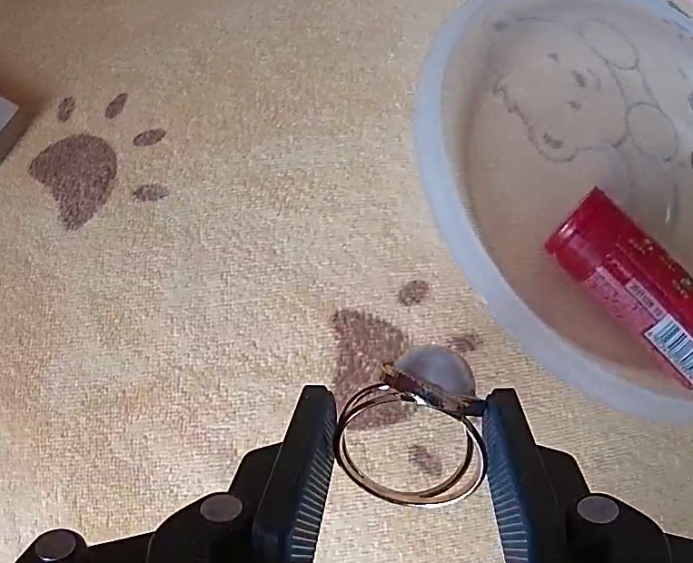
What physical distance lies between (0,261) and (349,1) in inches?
8.10

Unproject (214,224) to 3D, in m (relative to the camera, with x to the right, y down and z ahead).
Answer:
(-0.052, -0.022, 0.214)

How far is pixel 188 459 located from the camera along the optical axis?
0.185 m

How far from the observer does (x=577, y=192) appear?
237 millimetres

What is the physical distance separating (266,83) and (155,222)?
0.263ft

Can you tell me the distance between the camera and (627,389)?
0.172 m

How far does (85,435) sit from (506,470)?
0.156 m

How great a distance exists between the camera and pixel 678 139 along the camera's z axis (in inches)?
10.12

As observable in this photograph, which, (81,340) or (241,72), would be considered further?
(241,72)

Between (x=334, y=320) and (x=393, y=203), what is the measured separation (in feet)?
0.178

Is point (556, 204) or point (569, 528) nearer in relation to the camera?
point (569, 528)

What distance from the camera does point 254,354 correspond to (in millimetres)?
200

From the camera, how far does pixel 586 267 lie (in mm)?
201

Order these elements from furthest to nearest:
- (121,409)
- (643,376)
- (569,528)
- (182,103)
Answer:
(182,103)
(643,376)
(121,409)
(569,528)

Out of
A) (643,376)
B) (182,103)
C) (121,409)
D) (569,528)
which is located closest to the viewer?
(569,528)

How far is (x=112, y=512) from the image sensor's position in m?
0.176

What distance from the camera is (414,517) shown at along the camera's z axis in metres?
0.186

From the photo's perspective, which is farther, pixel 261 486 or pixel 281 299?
pixel 281 299

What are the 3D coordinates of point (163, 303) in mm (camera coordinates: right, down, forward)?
(-69, 9, 202)

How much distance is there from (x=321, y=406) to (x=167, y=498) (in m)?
0.103

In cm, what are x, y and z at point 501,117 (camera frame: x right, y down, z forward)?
(7.1, -7.6, 24.6)

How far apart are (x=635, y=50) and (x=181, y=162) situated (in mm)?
256

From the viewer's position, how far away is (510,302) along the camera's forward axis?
179 mm
